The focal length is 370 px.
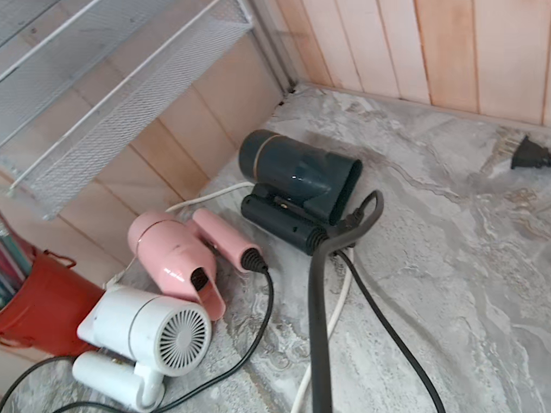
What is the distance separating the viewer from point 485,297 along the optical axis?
26.6 cm

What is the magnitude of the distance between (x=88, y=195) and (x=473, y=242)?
0.512m

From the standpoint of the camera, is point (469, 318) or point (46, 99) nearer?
point (469, 318)

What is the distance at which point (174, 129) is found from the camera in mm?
606

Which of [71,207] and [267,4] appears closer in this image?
[71,207]

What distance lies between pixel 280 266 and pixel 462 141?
9.22 inches

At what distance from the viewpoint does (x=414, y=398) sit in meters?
0.250

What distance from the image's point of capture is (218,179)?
57.4 centimetres

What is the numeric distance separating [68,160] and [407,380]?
0.394 meters

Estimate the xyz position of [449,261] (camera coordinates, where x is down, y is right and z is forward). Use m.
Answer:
(0.046, 0.154, 0.300)

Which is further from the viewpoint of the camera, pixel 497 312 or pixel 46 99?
pixel 46 99

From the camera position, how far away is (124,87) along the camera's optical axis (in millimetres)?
439

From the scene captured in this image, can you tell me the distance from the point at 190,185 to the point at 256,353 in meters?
0.356

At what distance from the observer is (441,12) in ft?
1.306

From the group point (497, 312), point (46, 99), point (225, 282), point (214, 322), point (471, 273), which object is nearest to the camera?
point (497, 312)

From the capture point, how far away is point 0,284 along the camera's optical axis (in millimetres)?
394

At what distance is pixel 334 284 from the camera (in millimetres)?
351

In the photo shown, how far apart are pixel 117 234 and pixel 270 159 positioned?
1.013 ft

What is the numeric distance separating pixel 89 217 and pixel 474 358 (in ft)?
1.756

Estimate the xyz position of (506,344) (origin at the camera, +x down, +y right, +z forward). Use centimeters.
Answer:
(9.5, 16.9, 23.7)

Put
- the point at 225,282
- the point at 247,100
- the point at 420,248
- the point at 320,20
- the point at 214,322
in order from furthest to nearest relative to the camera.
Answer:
the point at 247,100
the point at 320,20
the point at 225,282
the point at 214,322
the point at 420,248

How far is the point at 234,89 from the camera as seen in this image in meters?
0.638

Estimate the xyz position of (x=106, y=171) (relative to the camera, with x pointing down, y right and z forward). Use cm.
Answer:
(-4.2, -23.6, 56.9)
